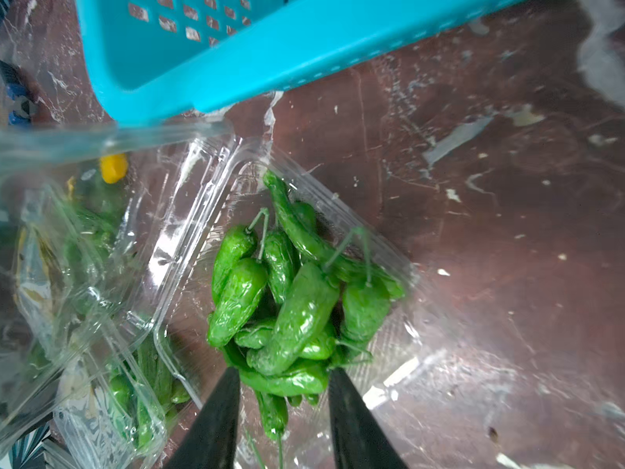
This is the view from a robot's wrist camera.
What is the direct line distance between the opened punnet at pixel column 405, row 357 and point column 478, row 238, in centimetres?
7.9 cm
Could you tell me how far apart point column 316, row 159 and point column 188, row 33 really are, in centimetres?
9.8 cm
Say the depth of the opened punnet at pixel column 405, row 357. Use centimetres.
17.3 cm
At what distance from the camera does point column 532, row 56 appear, in centimetres?
13.1 cm
what is distance of point column 478, row 238 to the camera
Use centimetres.
14.9 cm
How far away from the viewer does point column 554, row 217 sit, in centimetres?
13.7 cm
Quick one: how much further out is point column 316, row 159 than point column 513, row 103, in centimetres?
4.3 cm
distance camera point column 390, row 243
Use centimetres.
16.8 cm
